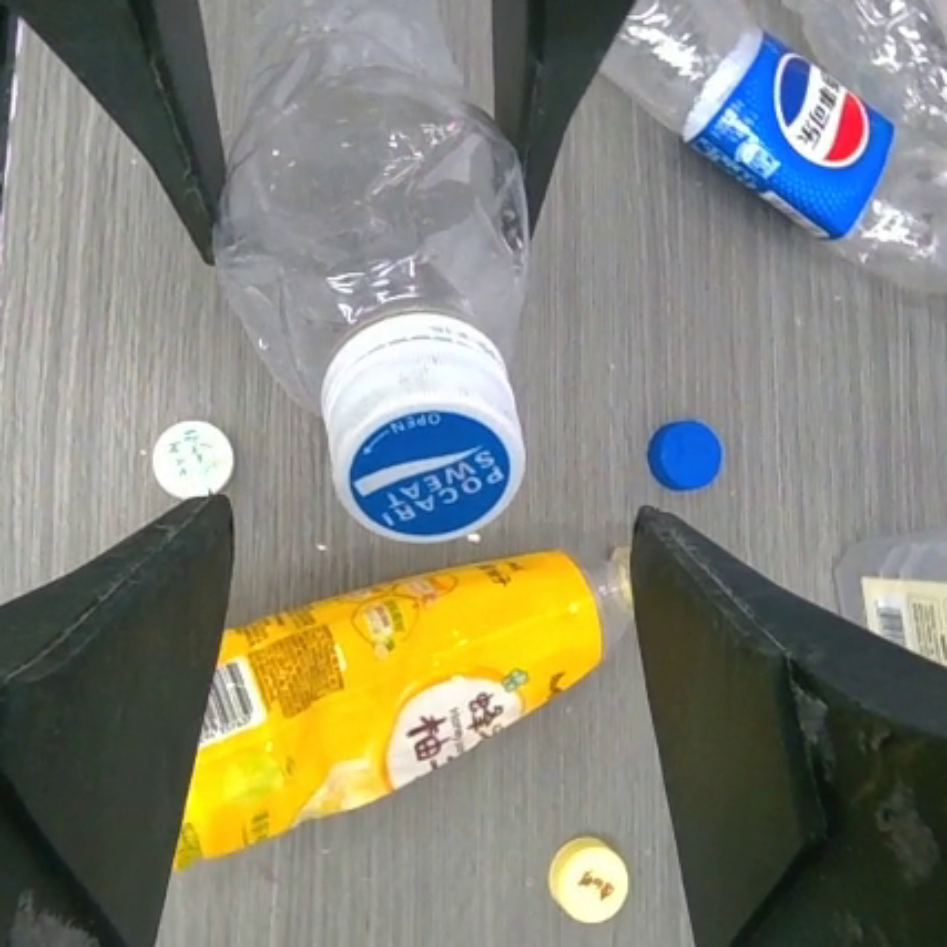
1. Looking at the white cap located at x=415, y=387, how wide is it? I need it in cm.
2.8 centimetres.
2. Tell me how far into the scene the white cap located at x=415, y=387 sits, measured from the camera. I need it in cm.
13.7 centimetres.
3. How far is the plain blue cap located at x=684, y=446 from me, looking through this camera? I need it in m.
0.408 metres.
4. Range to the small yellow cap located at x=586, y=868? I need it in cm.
38.2 centimetres.
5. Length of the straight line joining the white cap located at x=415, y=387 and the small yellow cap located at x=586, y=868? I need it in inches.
12.3 inches.
